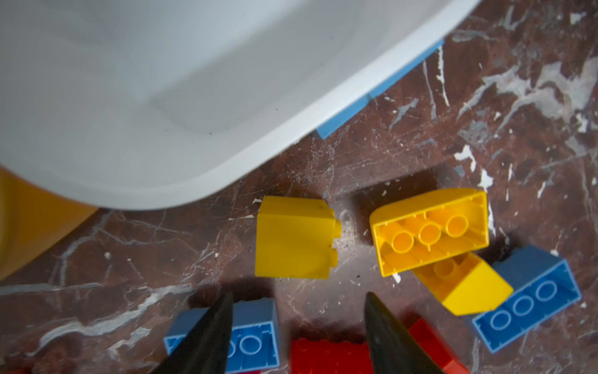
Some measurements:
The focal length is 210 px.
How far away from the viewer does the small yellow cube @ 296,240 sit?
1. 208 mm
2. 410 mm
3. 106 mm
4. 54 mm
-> 3. 106 mm
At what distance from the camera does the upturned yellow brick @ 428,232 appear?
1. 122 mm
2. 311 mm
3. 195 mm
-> 1. 122 mm
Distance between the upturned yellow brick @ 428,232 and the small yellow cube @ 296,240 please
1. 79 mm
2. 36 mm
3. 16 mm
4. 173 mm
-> 1. 79 mm
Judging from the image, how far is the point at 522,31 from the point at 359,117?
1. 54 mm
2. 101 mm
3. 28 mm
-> 2. 101 mm
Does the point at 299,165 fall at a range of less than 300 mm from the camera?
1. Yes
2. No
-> 1. Yes
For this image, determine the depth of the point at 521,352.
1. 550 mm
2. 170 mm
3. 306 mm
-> 2. 170 mm
